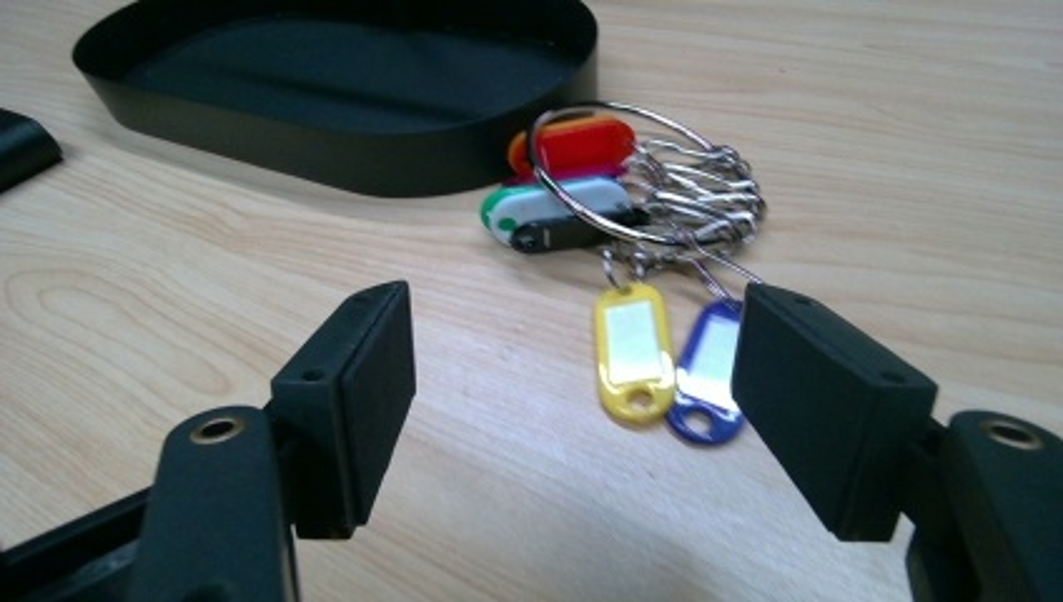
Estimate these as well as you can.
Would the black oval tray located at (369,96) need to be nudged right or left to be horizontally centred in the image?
Right.
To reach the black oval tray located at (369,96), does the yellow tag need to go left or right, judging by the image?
Left.
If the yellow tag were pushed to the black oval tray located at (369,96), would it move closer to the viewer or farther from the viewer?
Farther.
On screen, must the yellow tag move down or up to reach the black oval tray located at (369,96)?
Up.
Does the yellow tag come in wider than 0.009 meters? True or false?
True.
